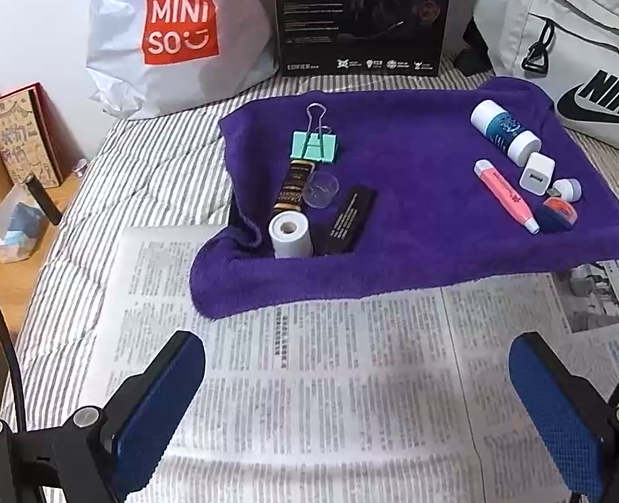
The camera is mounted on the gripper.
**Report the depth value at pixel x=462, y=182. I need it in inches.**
Close to 13.0in.

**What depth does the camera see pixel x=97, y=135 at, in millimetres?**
Maybe 655mm.

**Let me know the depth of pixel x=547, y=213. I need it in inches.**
Estimated at 10.8in.

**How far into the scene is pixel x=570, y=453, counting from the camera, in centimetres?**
I'd estimate 6.3cm.

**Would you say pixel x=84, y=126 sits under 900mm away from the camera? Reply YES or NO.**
YES.

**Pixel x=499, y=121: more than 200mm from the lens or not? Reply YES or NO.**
YES.

